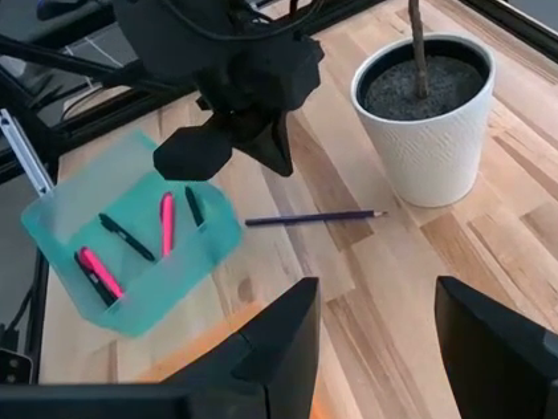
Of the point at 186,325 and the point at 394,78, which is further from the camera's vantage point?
the point at 186,325

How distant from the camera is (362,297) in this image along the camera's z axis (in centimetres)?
42.1

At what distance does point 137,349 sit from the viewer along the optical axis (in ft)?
1.597

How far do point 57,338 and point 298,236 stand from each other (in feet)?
1.020

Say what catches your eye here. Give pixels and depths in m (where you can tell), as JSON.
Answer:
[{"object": "whole pencil", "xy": [313, 219], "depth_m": 0.506}, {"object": "white plant pot", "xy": [424, 114]}]

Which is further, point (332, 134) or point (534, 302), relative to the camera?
point (332, 134)

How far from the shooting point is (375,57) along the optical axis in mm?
426

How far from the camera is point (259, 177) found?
0.590m

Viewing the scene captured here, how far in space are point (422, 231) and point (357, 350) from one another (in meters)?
0.144

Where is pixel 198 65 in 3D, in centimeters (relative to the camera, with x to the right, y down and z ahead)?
(-4.9, -9.1, 28.2)

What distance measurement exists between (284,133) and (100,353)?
1.094 feet

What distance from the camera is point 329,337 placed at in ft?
1.336

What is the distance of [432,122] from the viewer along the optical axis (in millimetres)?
340

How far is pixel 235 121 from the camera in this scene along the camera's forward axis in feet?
1.144

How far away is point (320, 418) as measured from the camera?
1.197 feet

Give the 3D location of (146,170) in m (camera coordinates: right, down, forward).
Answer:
(-0.193, -0.058, 0.674)

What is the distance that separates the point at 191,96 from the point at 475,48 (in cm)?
52.9
